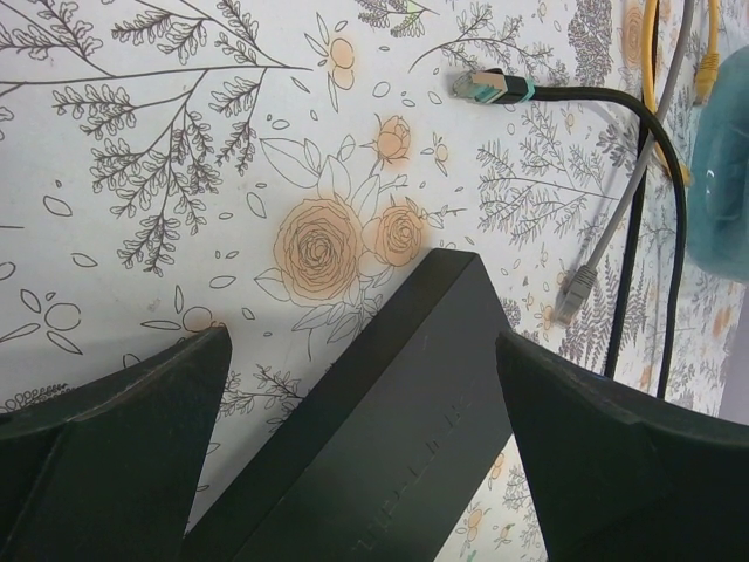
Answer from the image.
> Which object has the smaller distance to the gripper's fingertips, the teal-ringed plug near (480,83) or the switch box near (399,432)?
The switch box
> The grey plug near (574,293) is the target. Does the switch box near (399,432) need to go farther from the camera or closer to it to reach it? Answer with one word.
Farther
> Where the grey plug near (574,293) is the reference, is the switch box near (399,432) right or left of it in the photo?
Left
